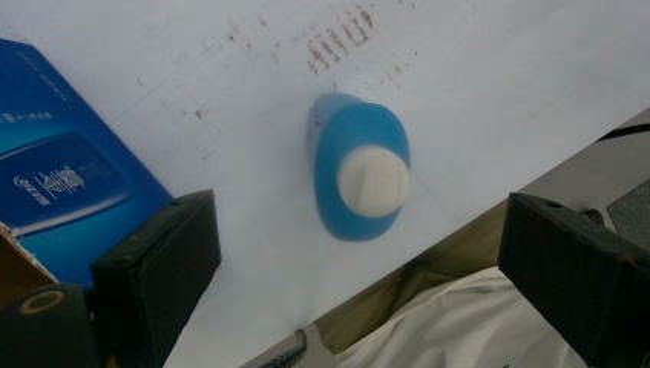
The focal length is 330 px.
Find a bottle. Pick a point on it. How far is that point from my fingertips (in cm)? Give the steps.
Where the fingertips would meet: pixel (353, 206), depth ≈ 11.4 cm
Bottle: pixel (361, 174), depth ≈ 14.5 cm
Ahead = object depth - fingertip depth = 14.5 - 11.4 = 3.1 cm
Right of the fingertips ≈ 0.6 cm
Down from the fingertips ≈ -1.2 cm
Distance = sqrt(ahead^2 + right^2 + down^2) = sqrt(3.1^2 + 0.6^2 + (-1.2)^2) = 3.4 cm
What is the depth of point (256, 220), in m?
0.349
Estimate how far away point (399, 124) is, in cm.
17.8
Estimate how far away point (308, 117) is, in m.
0.325
